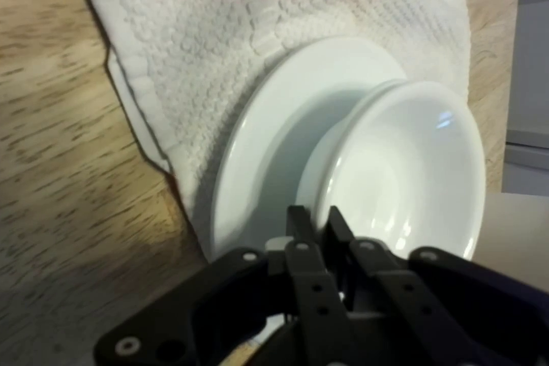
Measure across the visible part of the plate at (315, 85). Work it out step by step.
Real size ≈ 13.3 cm
Edge pixels: (202, 250), (365, 39)
Size in the image = sqrt((365 - 202)^2 + (250 - 39)^2) = 267 px
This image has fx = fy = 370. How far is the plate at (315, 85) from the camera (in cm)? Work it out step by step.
Depth = focal length * real size / size in the image = 370 * 13.3 / 267 = 18.4 cm
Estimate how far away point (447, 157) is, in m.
0.210
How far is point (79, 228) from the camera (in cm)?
14.1
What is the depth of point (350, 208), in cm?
21.5
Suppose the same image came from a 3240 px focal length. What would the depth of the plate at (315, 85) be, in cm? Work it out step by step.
Depth = focal length * real size / size in the image = 3240 * 13.3 / 267 = 161.4 cm
